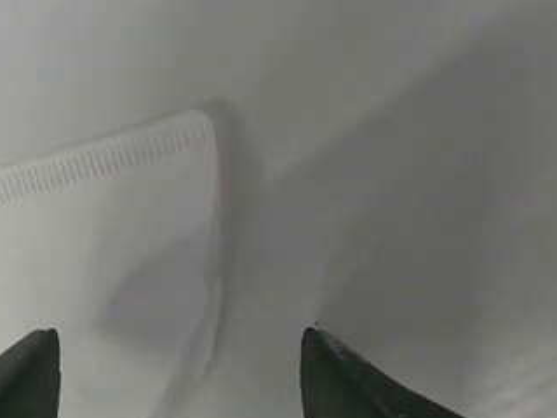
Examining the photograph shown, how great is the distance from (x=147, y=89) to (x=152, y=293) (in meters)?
0.048

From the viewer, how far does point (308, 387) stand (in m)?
0.139

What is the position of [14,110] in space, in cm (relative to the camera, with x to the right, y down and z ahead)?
(-6.5, -2.4, 16.3)

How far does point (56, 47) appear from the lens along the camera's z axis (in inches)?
6.31

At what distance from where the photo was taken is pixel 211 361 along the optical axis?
0.519 feet

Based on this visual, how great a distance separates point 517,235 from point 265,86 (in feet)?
0.202

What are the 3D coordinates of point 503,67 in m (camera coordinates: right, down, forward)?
(0.044, -0.028, 0.146)

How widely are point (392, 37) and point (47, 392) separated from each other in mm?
101

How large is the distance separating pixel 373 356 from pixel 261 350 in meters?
0.025

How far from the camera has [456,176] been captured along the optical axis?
0.148m

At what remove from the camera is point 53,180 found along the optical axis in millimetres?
162

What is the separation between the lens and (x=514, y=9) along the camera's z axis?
146 millimetres

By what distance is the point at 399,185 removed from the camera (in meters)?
0.150

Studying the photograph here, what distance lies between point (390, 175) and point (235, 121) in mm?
36

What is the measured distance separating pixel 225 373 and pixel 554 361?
70 mm

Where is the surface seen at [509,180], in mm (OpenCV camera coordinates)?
(46, -6, 147)

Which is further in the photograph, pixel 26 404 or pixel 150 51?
pixel 150 51

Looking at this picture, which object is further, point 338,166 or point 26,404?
point 338,166

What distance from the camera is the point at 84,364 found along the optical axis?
0.163 metres

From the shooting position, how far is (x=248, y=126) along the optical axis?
0.507 feet

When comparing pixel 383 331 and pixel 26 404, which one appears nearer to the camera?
pixel 26 404
